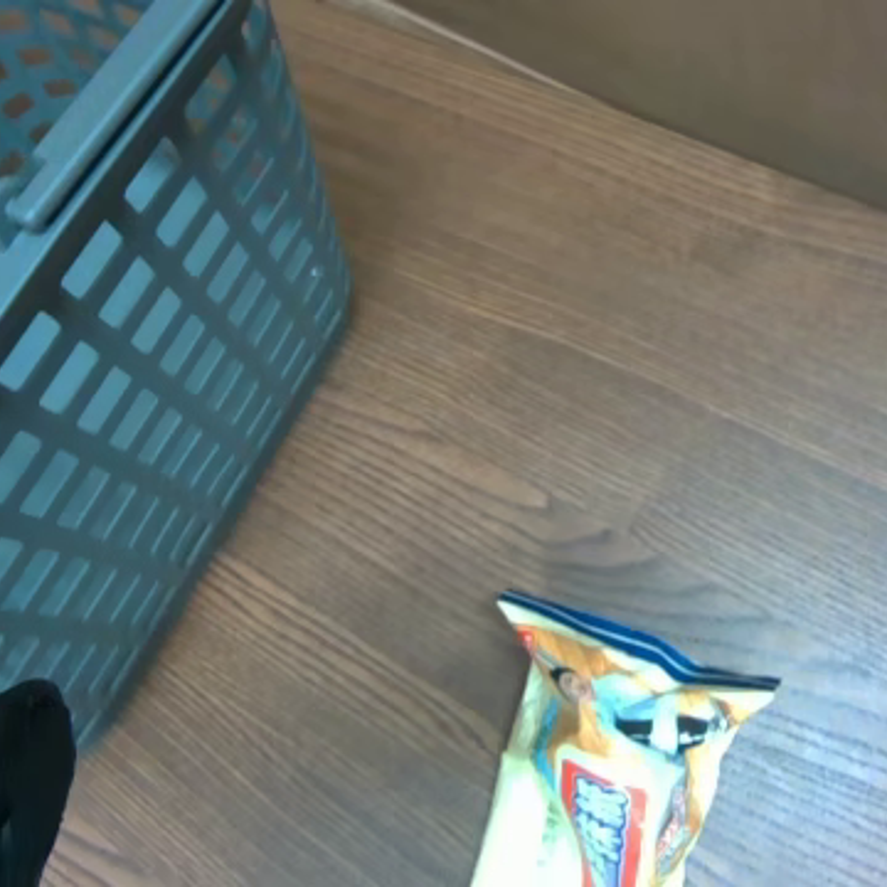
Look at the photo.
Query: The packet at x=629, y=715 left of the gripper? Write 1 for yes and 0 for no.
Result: 0
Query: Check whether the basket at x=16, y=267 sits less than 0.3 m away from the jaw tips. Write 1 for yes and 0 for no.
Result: 1
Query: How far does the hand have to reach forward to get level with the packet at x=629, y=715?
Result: 19.3 cm
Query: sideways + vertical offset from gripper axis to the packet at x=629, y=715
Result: right by 6.9 cm, down by 19.0 cm
